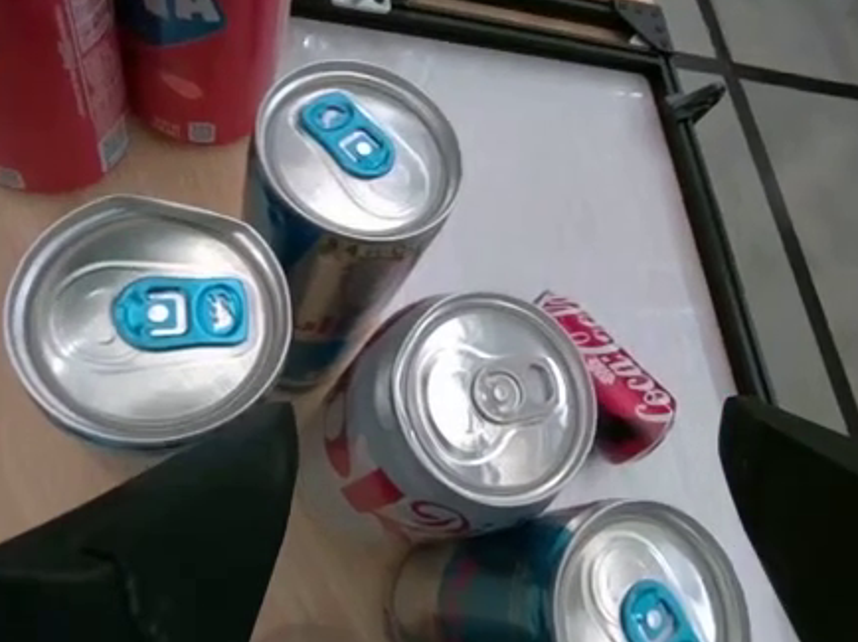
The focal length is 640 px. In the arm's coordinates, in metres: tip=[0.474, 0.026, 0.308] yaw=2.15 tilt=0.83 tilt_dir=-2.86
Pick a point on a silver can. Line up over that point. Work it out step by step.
Silver can: at (445, 441)
Spot straight below the gripper: (435, 486)
Gap right in the image ≈ 0.002 m
Gap up in the image ≈ 0.010 m
Image right, in the arm's axes = (cos(yaw), sin(yaw)) = (cos(2.15), sin(2.15)) = (-0.547, 0.837)
Image up, in the arm's axes = (-sin(yaw), cos(yaw)) = (-0.837, -0.547)
Move = gap right * image right + gap up * image up = 0.002 * (-0.547, 0.837) + 0.010 * (-0.837, -0.547) = (-0.009, -0.004) m
New position = tip + move = (0.474, 0.026) + (-0.009, -0.004) = (0.465, 0.022) m
Distance to move = sqrt((-0.009)^2 + (-0.004)^2) = 0.010 m
Lined up before moving (within 0.02 m)? 0.010 < 0.02, so yes
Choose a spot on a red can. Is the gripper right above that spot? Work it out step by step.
Red can: at (38, 20)
Spot straight below the gripper: (435, 486)
Gap right in the image ≈ -0.115 m
Gap up in the image ≈ 0.126 m
Image right, in the arm's axes = (cos(yaw), sin(yaw)) = (cos(2.15), sin(2.15)) = (-0.547, 0.837)
Image up, in the arm's axes = (-sin(yaw), cos(yaw)) = (-0.837, -0.547)
Move = gap right * image right + gap up * image up = -0.115 * (-0.547, 0.837) + 0.126 * (-0.837, -0.547) = (-0.043, -0.165) m
New position = tip + move = (0.474, 0.026) + (-0.043, -0.165) = (0.431, -0.139) m
Distance to move = sqrt((-0.043)^2 + (-0.165)^2) = 0.171 m
Lined up (within 0.02 m)? 0.171 >= 0.02, so no
